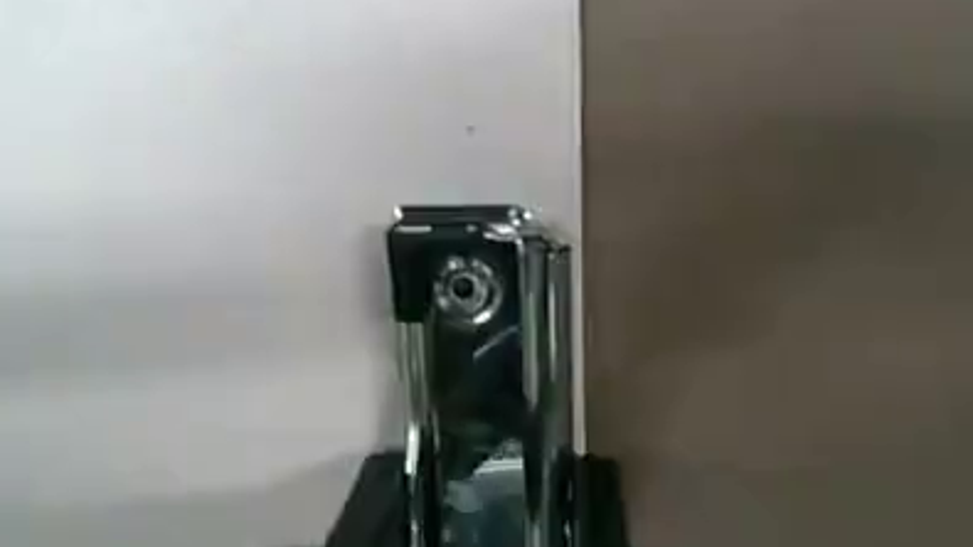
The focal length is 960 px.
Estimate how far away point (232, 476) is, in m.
0.16
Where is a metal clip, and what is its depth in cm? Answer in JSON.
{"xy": [479, 272], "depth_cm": 13.9}
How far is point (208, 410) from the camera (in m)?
0.16
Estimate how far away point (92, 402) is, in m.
0.16
